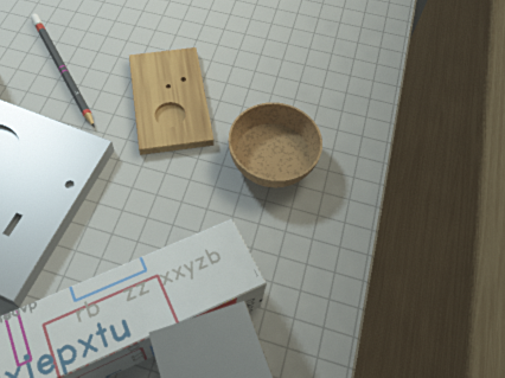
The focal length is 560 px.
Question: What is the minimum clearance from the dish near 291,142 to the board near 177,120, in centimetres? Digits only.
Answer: 1.4

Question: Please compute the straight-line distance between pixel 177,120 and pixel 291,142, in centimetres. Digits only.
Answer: 9.1

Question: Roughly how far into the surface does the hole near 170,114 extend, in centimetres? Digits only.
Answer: 0.4

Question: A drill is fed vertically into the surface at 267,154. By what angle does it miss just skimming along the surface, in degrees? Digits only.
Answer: 90

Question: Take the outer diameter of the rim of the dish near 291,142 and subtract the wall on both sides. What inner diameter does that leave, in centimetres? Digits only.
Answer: 6.6

